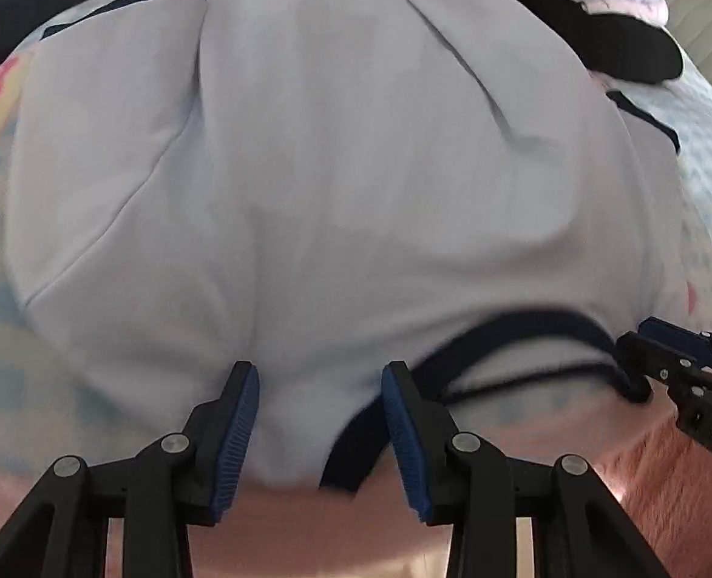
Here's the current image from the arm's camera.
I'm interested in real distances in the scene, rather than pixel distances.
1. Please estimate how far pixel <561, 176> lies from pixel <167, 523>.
About 195 mm
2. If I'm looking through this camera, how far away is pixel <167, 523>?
About 50 mm
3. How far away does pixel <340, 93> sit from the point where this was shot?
About 143 mm
